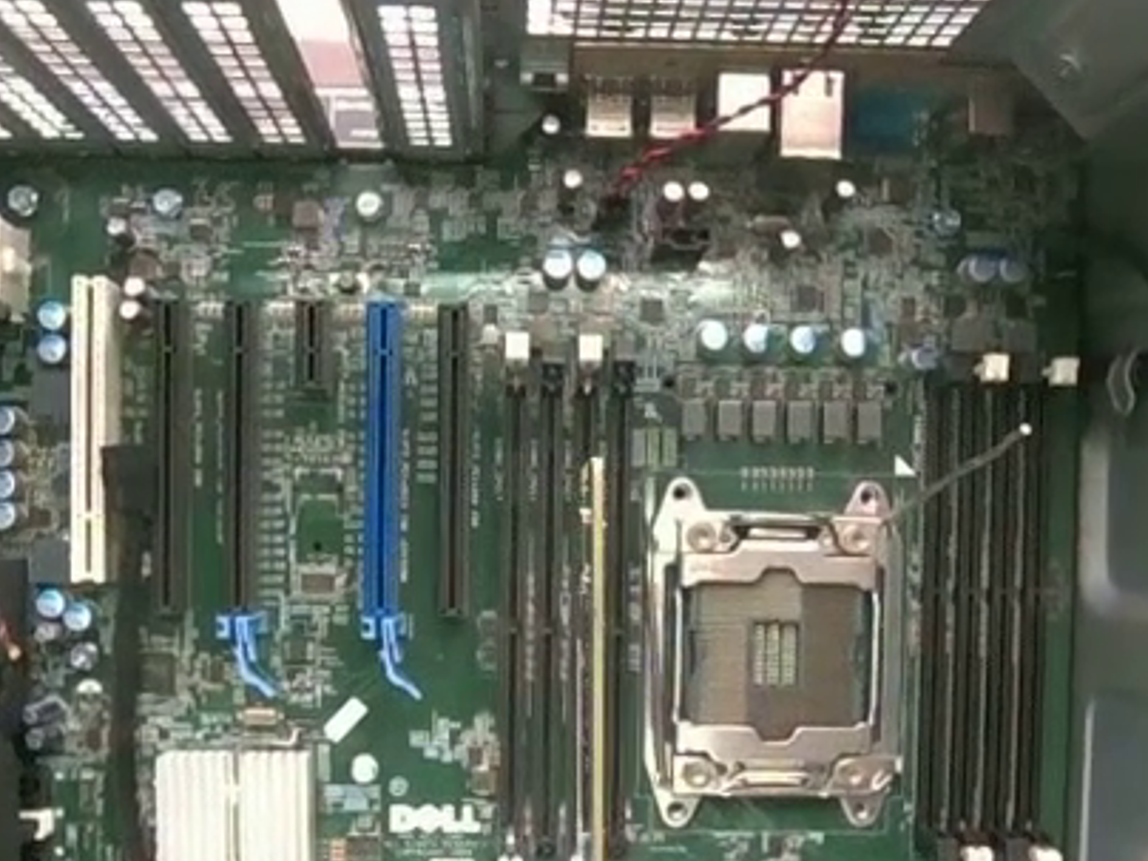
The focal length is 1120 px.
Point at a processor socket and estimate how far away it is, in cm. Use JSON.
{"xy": [774, 666], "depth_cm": 33.3}
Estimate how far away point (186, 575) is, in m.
0.325
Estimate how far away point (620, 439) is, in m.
0.330
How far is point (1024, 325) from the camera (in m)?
0.335
